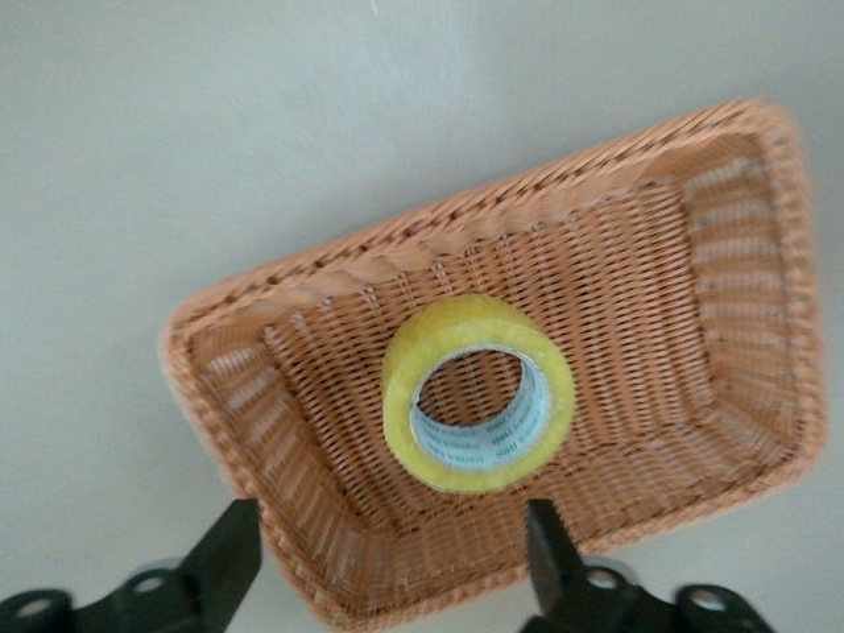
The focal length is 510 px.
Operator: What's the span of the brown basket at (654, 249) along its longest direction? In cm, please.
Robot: 33.4 cm
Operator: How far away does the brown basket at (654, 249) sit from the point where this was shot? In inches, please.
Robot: 12.7 in
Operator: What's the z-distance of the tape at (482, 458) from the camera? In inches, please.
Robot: 12.2 in
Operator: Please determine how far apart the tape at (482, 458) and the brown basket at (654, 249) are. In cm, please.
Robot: 17.1 cm
